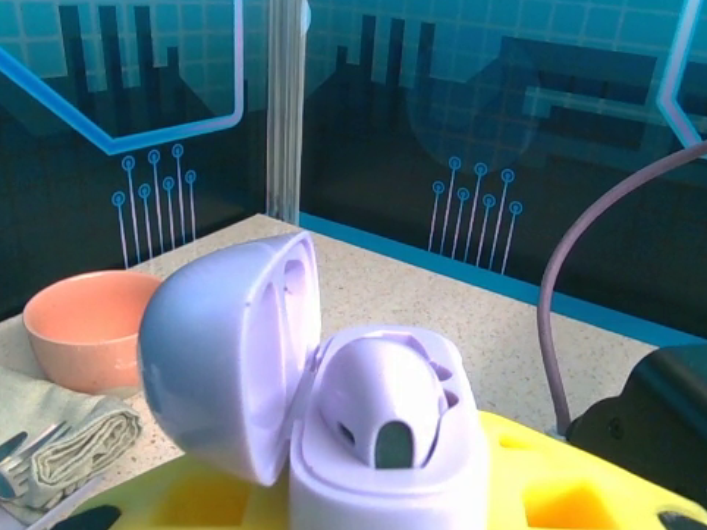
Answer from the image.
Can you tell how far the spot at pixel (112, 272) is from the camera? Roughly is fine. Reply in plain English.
Looks like 53cm.
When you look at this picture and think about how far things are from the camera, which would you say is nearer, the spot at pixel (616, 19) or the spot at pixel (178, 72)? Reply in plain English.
The spot at pixel (616, 19).
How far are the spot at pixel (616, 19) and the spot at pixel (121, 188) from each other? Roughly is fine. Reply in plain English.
My estimate is 59cm.
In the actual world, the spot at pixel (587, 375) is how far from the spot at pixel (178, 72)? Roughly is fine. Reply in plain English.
Straight line: 58cm.
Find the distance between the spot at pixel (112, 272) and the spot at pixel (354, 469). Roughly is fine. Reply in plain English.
Straight line: 52cm.
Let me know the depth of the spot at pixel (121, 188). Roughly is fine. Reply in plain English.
67cm from the camera.
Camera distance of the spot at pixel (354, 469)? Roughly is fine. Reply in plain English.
I'd estimate 5cm.
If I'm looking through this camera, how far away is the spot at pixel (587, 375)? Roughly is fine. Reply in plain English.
It's 57cm away.
